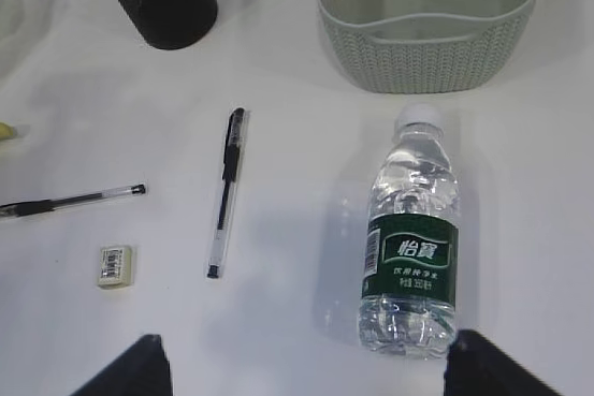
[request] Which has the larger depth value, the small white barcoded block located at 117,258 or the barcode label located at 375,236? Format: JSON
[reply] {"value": "small white barcoded block"}
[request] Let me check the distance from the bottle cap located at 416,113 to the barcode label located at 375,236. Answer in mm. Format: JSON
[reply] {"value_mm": 100}
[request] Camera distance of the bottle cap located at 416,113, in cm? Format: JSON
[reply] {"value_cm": 37.5}
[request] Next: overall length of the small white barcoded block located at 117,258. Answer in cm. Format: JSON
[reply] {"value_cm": 3.3}
